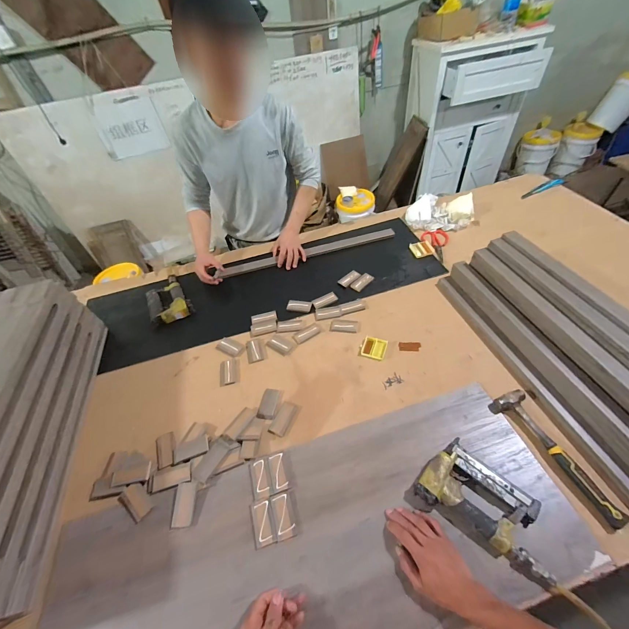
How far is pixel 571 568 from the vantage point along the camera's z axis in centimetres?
47.5

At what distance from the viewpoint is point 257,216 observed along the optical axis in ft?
3.835

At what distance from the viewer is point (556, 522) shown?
540 millimetres

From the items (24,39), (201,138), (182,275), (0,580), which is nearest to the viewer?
(0,580)

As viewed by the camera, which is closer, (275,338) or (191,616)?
(191,616)

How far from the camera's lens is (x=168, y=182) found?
247.9 cm

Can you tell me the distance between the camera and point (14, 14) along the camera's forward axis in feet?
5.682

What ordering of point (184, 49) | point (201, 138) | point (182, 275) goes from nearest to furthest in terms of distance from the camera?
1. point (184, 49)
2. point (201, 138)
3. point (182, 275)

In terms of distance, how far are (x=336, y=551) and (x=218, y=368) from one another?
532 mm

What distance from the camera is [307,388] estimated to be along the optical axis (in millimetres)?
781

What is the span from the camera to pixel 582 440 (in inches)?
24.23

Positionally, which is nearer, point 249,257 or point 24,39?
point 249,257

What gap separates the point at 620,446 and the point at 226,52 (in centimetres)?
131.1

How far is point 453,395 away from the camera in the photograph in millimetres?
706

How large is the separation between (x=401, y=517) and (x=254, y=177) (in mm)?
1101

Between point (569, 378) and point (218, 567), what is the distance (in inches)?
33.61

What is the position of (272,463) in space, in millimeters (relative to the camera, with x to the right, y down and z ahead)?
(-96, 341, 662)

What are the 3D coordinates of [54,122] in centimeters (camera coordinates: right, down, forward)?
(-164.3, -121.4, 190.8)

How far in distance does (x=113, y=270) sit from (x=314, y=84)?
206.7cm

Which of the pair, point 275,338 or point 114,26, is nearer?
point 275,338

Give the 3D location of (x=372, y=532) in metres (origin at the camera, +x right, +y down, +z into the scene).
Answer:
(0.115, 0.429, 0.559)

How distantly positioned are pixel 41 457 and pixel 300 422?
574 mm

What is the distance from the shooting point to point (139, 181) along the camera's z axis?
2.402 meters
